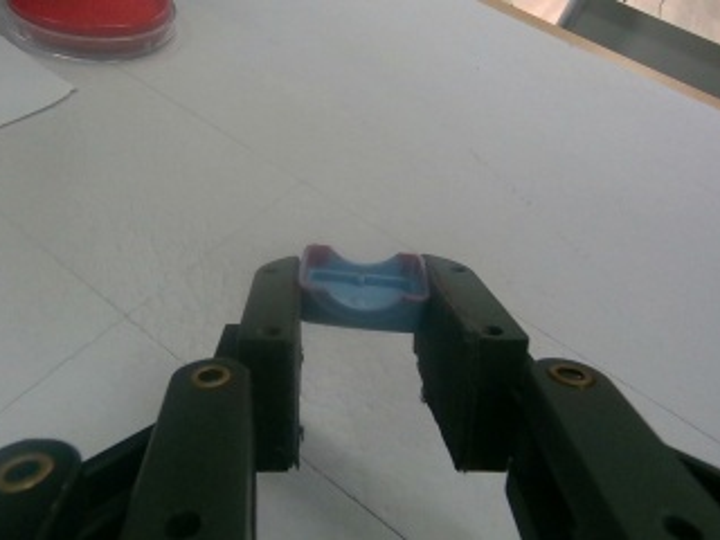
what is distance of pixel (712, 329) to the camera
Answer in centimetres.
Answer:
Relative to the camera, pixel (712, 329) sits at a depth of 21.2 centimetres.
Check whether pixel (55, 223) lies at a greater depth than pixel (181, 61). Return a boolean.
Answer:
false
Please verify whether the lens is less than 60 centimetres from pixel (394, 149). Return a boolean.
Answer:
true
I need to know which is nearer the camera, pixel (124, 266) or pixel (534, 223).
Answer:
Of pixel (124, 266) and pixel (534, 223), nearest the camera position is pixel (124, 266).
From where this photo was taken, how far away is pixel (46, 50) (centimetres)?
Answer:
The distance from the camera to pixel (46, 50) comes out to 20.9 centimetres.
